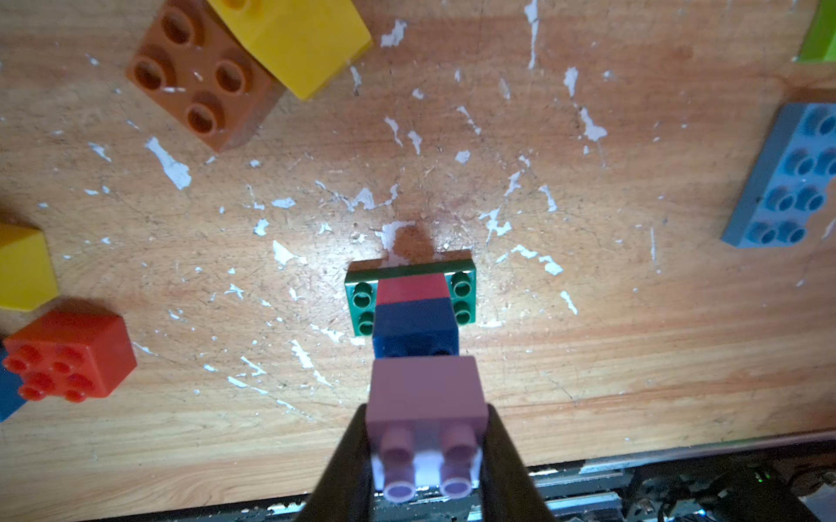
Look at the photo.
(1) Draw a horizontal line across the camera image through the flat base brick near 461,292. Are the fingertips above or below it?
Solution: below
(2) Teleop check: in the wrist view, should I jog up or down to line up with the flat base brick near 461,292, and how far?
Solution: 0.008 metres up
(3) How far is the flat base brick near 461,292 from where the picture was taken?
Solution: around 0.142 metres
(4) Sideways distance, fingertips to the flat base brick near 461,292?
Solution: 0.019 metres right
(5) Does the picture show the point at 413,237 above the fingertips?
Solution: yes
